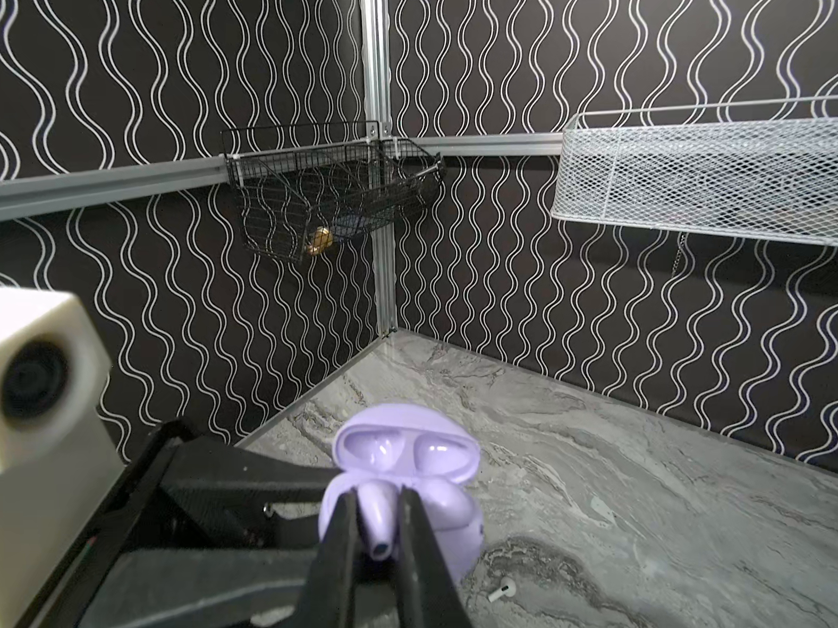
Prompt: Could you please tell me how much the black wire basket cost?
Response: Sorry, I can't tell from the photo.

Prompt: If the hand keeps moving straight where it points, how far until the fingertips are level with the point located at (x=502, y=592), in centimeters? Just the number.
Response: 14.4

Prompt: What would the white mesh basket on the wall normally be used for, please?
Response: It is normally used for holding and storing small items.

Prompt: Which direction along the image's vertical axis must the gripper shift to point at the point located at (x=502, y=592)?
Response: down

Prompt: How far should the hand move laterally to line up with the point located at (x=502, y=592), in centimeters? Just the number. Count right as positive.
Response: +13.4

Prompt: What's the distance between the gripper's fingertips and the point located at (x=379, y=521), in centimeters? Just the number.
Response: 1.0

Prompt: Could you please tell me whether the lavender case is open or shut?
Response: The lavender case is open.

